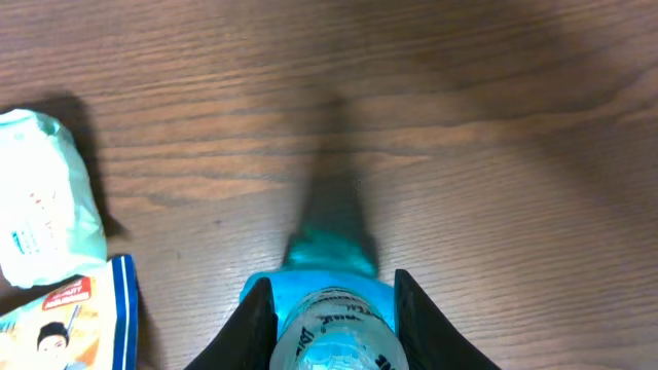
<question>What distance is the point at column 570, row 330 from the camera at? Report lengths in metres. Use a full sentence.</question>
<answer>Measured from the camera, the point at column 570, row 330 is 0.24m away.</answer>
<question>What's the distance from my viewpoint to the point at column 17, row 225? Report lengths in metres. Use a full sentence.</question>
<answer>The range from the camera to the point at column 17, row 225 is 0.21m.</answer>
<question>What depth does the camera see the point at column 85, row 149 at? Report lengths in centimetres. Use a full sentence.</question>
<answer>In this image, the depth of the point at column 85, row 149 is roughly 25cm.</answer>
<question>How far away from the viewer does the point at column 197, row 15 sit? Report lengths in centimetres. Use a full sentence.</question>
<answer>The point at column 197, row 15 appears at a camera distance of 25cm.</answer>
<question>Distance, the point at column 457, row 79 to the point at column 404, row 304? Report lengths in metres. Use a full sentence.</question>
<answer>Measured point to point, the point at column 457, row 79 and the point at column 404, row 304 are 0.21m apart.</answer>
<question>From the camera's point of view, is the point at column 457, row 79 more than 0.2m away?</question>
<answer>yes</answer>
